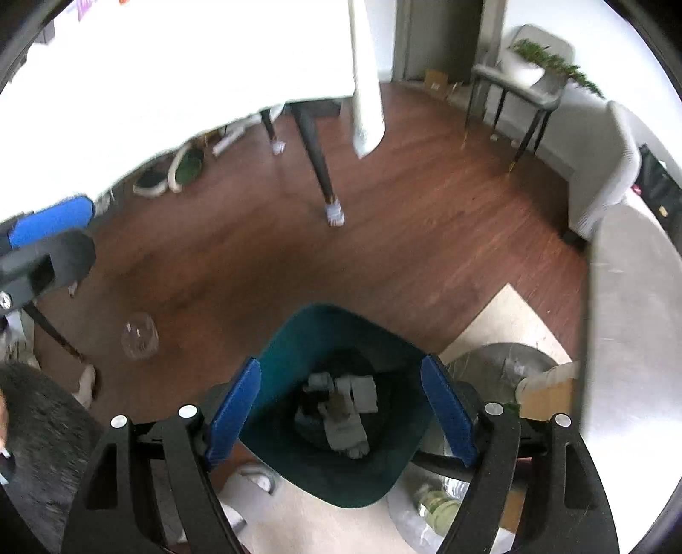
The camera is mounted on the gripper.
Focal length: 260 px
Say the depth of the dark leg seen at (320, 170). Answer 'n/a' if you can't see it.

24.8 in

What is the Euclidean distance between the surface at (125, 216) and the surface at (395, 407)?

52.7 in

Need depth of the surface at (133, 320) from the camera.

23.5 in

